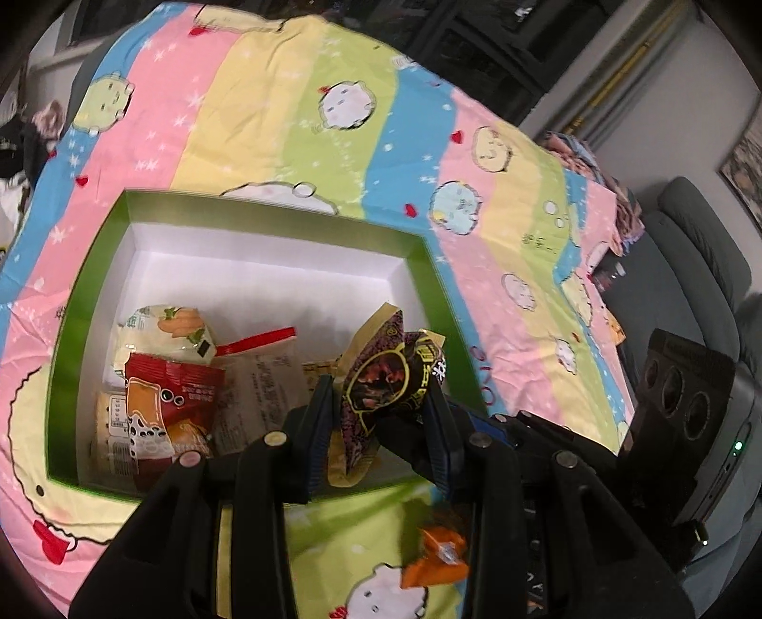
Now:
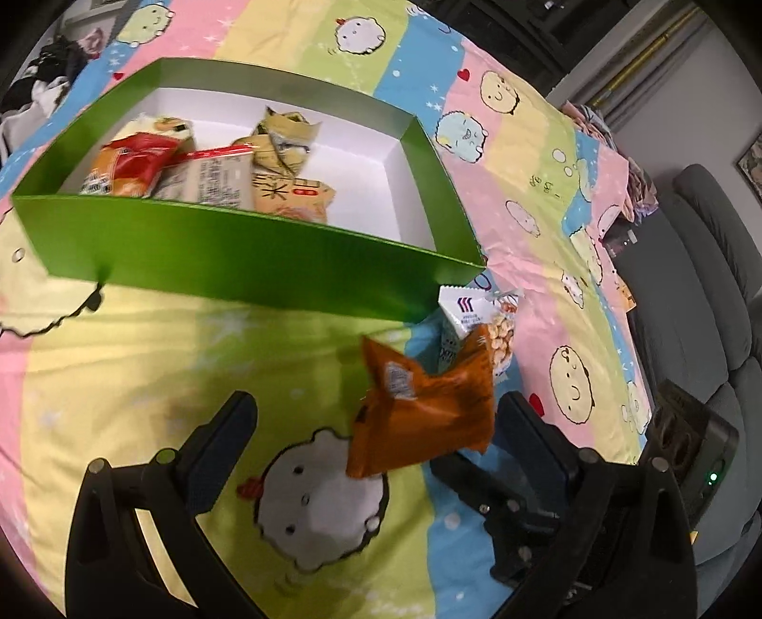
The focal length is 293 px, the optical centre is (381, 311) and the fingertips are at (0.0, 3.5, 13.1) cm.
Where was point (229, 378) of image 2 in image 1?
[301, 556]
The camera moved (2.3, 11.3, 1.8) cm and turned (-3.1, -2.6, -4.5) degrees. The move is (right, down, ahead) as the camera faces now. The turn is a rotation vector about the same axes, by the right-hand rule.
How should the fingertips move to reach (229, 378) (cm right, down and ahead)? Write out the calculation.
Match in image 1: (301, 556)
Lens distortion: too large to triangulate
Depth ≈ 13.2 cm
Right of the camera ≈ -7.8 cm
Down from the camera ≈ 3.4 cm
From the fingertips = (right, down, depth) − fingertips = (-7.8, 3.4, 13.2) − (0.0, 3.5, 13.1) = (-7.8, -0.1, 0.1) cm
Between the fingers? no
